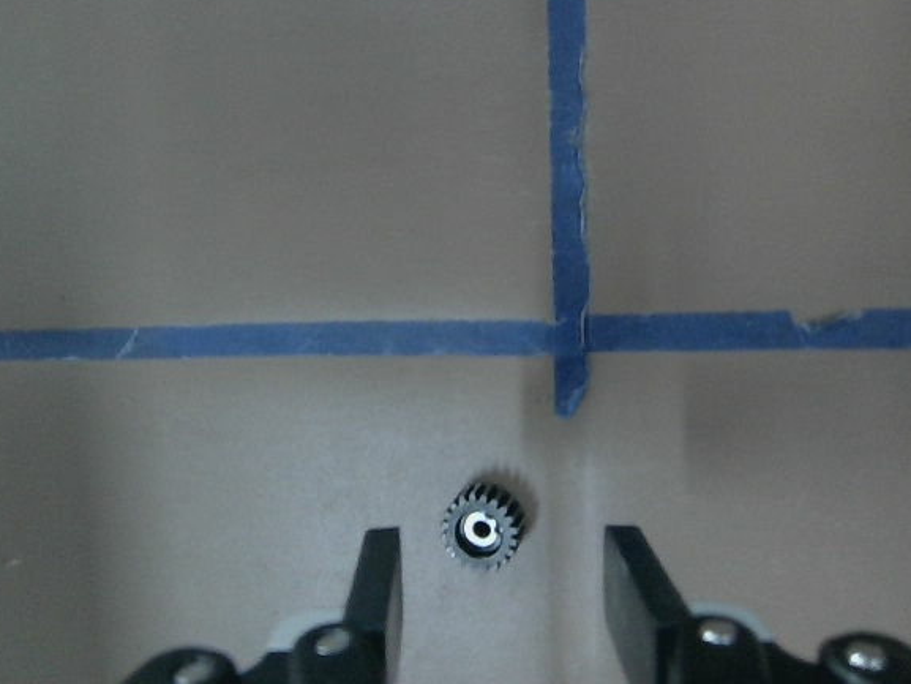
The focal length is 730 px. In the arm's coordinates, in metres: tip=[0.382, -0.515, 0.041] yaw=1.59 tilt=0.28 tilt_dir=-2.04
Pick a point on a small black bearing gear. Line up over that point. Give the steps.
Small black bearing gear: at (483, 522)
Spot straight below the gripper: (531, 514)
Gap right in the picture ≈ -0.013 m
Gap up in the picture ≈ -0.002 m
Picture right, in the arm's axes = (cos(yaw), sin(yaw)) = (cos(1.59), sin(1.59)) = (-0.019, 1.000)
Picture up, in the arm's axes = (-sin(yaw), cos(yaw)) = (-1.000, -0.019)
Move = gap right × picture right + gap up × picture up = -0.013 × (-0.019, 1.000) + (-0.002) × (-1.000, -0.019) = (0.002, -0.013) m
Goal = tip + move = (0.382, -0.515) + (0.002, -0.013) = (0.384, -0.528) m
Length of the move = √(0.002² + (-0.013)²) = 0.013 m
Lined up before the move (within 0.02 m)? 0.013 < 0.02, so yes
